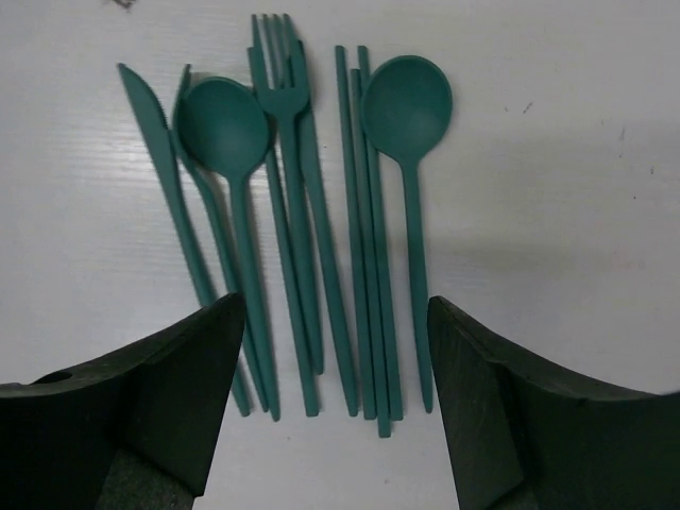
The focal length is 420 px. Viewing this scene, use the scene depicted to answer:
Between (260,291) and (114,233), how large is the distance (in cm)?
8.2

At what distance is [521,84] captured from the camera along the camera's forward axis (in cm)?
19.4

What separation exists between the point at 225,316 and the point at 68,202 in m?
0.14

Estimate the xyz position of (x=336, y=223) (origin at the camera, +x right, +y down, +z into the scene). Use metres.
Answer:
(-0.007, -0.014, 0.209)

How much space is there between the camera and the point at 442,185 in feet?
0.67

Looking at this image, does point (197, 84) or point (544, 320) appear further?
point (544, 320)

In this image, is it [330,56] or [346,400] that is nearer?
[330,56]

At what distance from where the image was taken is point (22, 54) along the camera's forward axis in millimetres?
201

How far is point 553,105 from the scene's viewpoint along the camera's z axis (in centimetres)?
19.5

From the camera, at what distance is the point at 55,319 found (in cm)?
22.5

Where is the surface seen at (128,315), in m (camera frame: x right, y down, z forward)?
(-0.119, 0.034, 0.223)

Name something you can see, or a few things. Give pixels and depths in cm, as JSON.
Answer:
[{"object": "fork", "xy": [282, 89], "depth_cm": 19.1}, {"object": "knife", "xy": [170, 201], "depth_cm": 20.9}]

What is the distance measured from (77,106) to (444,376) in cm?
21.3

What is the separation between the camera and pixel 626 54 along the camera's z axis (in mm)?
189

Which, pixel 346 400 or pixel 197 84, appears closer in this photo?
pixel 197 84

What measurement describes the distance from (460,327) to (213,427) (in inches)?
2.94

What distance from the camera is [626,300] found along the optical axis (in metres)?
0.21

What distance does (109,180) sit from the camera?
0.690 ft
